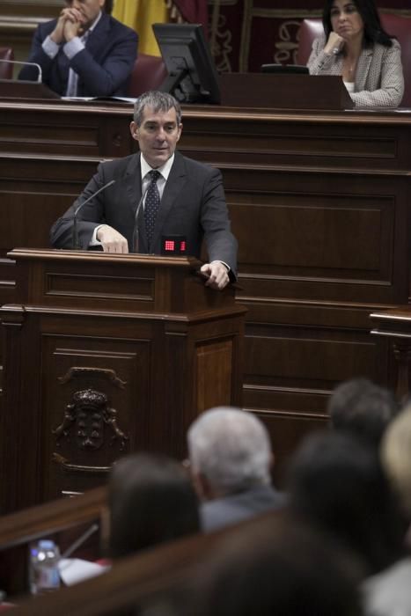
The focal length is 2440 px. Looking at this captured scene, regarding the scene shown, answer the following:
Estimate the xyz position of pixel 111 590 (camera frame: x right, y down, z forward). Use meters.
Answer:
(-0.12, 0.36, 3.15)

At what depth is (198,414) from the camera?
8102 millimetres

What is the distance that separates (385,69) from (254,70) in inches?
192

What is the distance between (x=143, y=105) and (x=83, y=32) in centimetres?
399

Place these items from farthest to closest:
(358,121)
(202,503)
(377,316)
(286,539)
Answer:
(358,121) → (377,316) → (202,503) → (286,539)

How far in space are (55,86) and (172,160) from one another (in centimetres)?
354

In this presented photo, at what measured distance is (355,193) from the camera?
10.6 m

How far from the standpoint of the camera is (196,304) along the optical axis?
321 inches

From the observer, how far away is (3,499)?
8375mm

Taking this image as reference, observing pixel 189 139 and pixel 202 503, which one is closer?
pixel 202 503

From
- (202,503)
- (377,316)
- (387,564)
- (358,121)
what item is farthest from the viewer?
(358,121)

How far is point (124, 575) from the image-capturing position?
3199 millimetres

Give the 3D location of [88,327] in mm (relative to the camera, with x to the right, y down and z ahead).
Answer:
(-392, 66, 8164)

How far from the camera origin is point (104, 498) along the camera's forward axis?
14.6ft

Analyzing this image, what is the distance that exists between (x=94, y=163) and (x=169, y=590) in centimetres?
822

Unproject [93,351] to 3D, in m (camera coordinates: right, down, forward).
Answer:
(-0.38, 0.15, 8.18)

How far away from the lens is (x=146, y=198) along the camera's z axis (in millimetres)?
9305

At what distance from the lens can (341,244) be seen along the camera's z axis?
10.7 meters

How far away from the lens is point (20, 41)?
1627 centimetres

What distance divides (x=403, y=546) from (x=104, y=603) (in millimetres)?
519

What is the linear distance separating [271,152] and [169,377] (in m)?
3.05

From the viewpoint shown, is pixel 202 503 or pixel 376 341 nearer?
pixel 202 503
